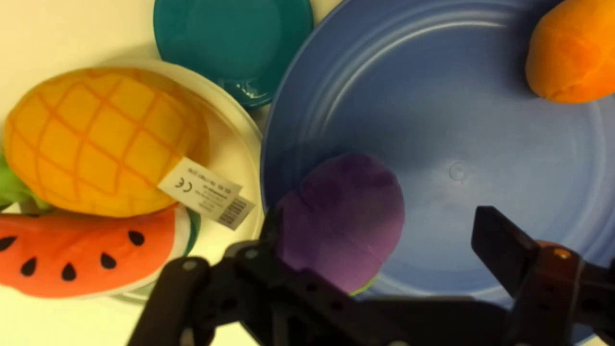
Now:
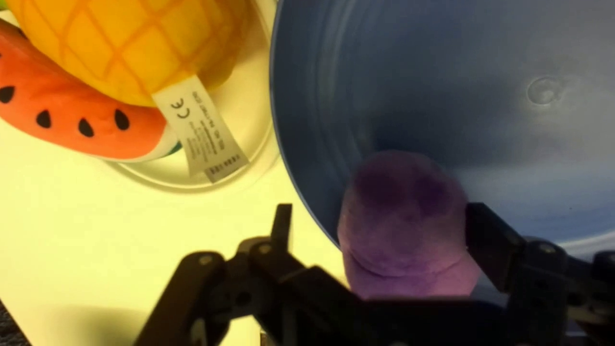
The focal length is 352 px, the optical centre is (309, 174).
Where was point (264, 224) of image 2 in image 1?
hidden
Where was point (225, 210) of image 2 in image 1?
hidden
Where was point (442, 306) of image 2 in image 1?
on the gripper
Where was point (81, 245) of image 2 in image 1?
out of view
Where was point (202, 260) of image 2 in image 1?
on the gripper
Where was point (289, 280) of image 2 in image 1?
on the gripper
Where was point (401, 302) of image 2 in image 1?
on the gripper
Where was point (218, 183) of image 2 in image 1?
hidden
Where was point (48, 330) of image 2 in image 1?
out of view
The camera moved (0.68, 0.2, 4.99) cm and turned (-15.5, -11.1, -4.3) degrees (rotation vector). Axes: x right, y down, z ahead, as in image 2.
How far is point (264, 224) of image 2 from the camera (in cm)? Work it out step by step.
Match in image 1: hidden, so can't triangulate
Depth by eye ~ 25.5 cm
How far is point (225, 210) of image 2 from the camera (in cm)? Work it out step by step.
Match in image 1: hidden, so can't triangulate
Depth by eye ~ 25.9 cm
